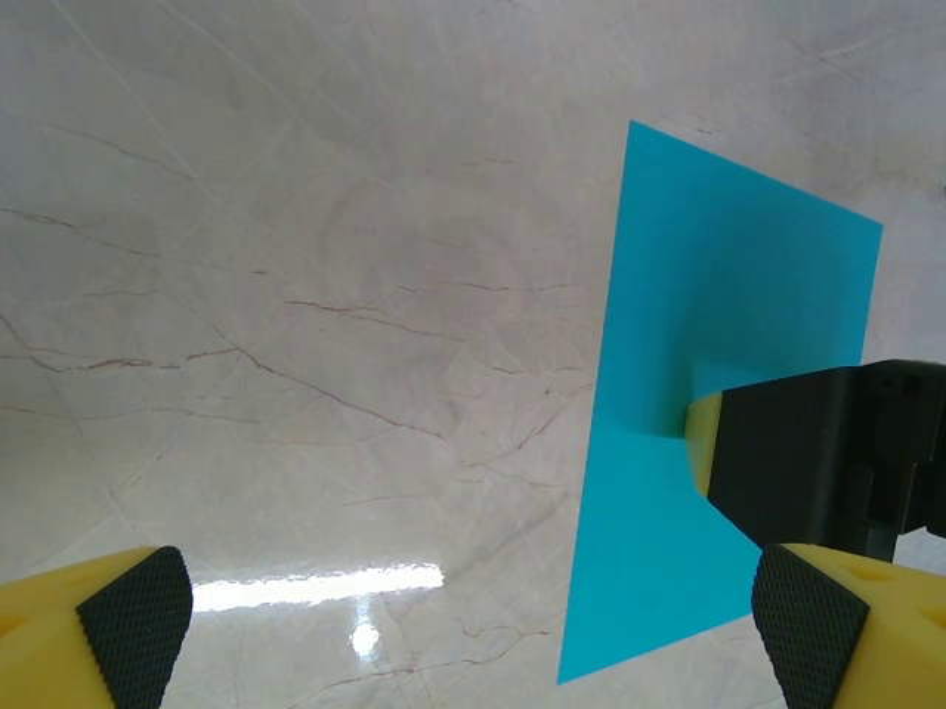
How far must the arm move sideways so the gripper is aligned with the thin teal-blue paper sheet seen at (744, 273) in centimeters? No need to be exact. Answer: Right: 11 centimeters.
how far till the fingertips are even with the thin teal-blue paper sheet seen at (744, 273)
Answer in centimeters. No need to be exact. Answer: 15 centimeters.
